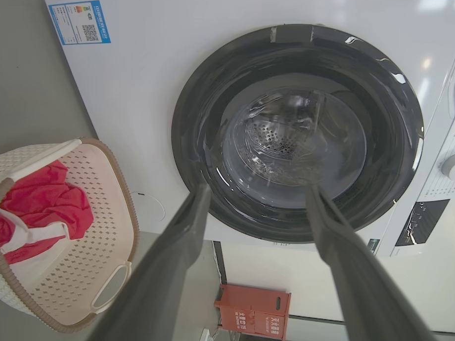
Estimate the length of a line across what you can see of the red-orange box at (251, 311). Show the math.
True span: about 46.2 cm
Endpoints: (215, 306), (287, 317)
Span in pixels = sqrt((287 - 215)^2 + (317 - 306)^2) = 73 px
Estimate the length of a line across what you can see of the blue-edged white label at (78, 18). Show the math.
True span: about 6.8 cm
Endpoints: (77, 2), (81, 43)
Span in pixels = sqrt((81 - 77)^2 + (43 - 2)^2) = 41 px
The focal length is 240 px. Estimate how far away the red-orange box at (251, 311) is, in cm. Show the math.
Distance = focal length * true span / span in pixels = 240 * 46.2 / 73 = 151.9 cm
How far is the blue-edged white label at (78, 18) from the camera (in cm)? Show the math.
Distance = focal length * true span / span in pixels = 240 * 6.8 / 41 = 39.8 cm
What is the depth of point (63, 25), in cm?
42.4
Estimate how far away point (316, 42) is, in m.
0.346
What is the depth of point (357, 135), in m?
0.451
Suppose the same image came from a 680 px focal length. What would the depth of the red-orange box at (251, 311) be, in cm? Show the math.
Distance = focal length * true span / span in pixels = 680 * 46.2 / 73 = 430.4 cm
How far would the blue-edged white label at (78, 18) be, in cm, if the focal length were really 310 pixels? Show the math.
Distance = focal length * true span / span in pixels = 310 * 6.8 / 41 = 51.4 cm
